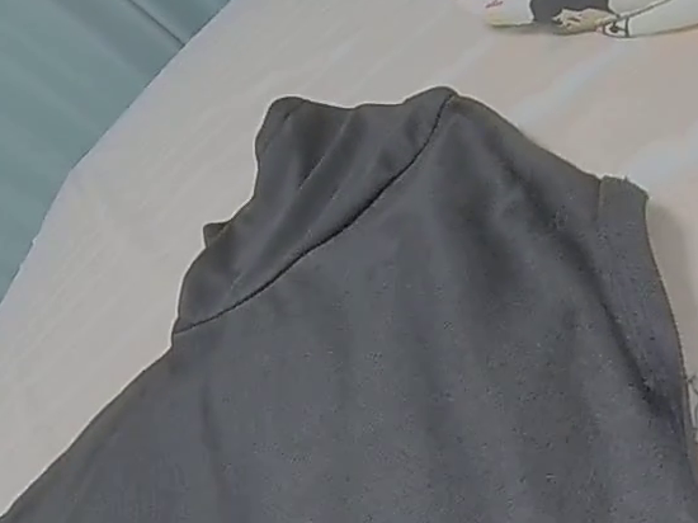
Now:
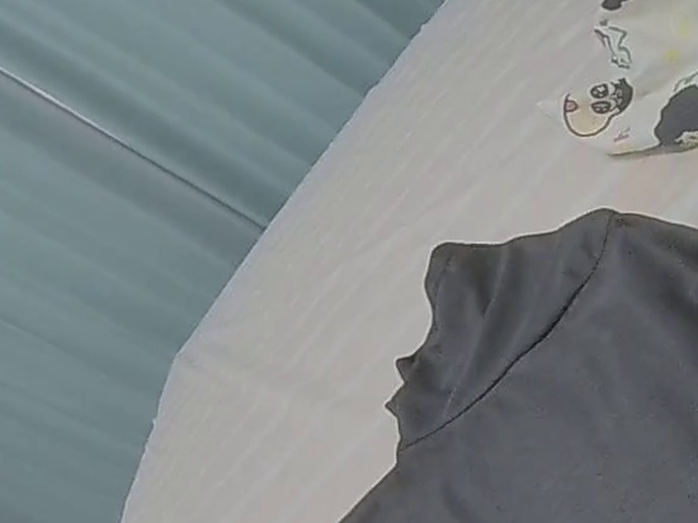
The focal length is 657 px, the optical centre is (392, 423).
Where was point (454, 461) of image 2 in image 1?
[220, 358]
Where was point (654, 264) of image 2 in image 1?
[471, 170]
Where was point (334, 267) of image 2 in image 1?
[212, 103]
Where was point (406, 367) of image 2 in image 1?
[212, 235]
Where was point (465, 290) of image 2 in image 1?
[291, 155]
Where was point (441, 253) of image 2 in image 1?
[281, 106]
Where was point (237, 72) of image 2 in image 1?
out of view
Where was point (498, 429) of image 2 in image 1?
[262, 333]
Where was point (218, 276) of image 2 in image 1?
[134, 92]
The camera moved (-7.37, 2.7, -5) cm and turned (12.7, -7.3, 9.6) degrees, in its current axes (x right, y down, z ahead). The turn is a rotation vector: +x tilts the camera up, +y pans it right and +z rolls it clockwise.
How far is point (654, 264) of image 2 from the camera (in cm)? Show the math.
Match in image 1: (471, 170)
Lens distortion: too large to triangulate
Depth by eye ≈ 28.2 cm
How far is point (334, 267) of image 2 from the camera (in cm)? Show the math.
Match in image 1: (212, 103)
Lens distortion: too large to triangulate
Depth by eye ≈ 74.8 cm
